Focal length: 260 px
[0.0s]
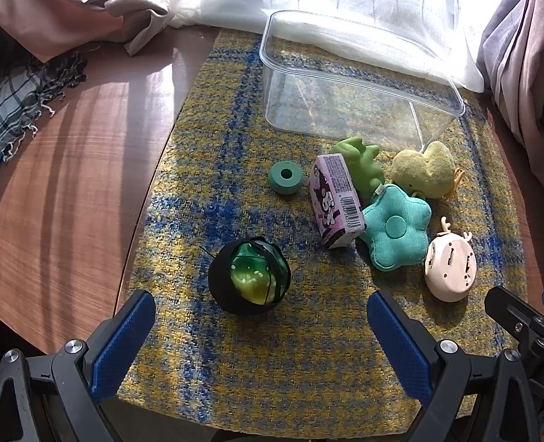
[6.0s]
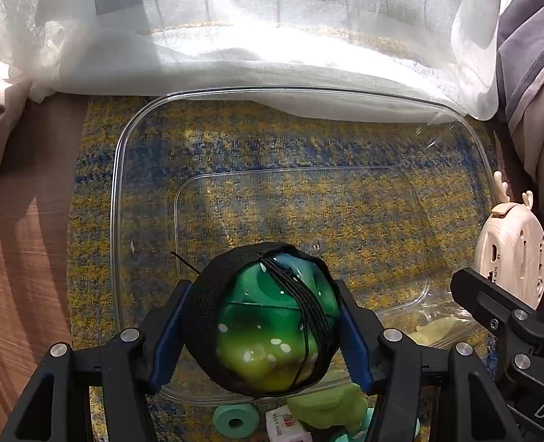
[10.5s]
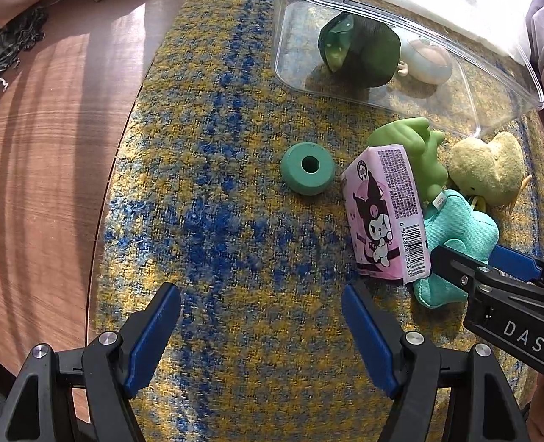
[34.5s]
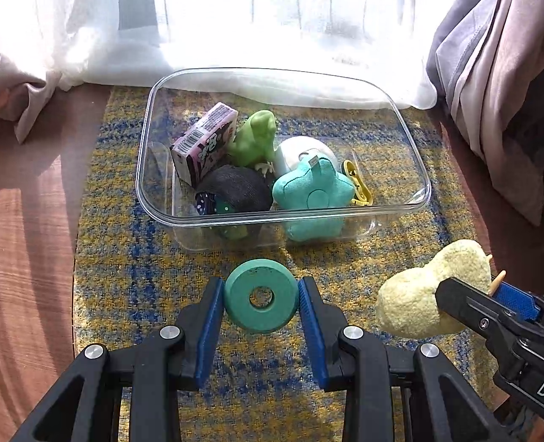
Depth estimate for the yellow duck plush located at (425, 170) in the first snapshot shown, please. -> 21.9 centimetres
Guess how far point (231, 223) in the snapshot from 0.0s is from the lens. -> 23.7 centimetres
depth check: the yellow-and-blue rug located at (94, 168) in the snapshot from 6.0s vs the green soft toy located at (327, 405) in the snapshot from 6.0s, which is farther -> the yellow-and-blue rug
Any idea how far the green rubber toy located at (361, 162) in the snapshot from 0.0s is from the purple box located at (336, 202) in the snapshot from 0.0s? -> 5.2 centimetres
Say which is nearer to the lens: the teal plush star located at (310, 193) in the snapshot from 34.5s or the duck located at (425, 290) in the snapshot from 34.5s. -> the duck
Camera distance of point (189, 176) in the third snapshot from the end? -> 19.4 centimetres
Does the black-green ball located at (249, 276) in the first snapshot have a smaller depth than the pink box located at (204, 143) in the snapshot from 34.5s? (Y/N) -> Y
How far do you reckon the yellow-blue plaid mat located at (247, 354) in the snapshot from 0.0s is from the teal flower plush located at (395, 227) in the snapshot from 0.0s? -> 16.3 centimetres
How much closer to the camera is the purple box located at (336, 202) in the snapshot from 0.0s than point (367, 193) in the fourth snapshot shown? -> 6.9 centimetres
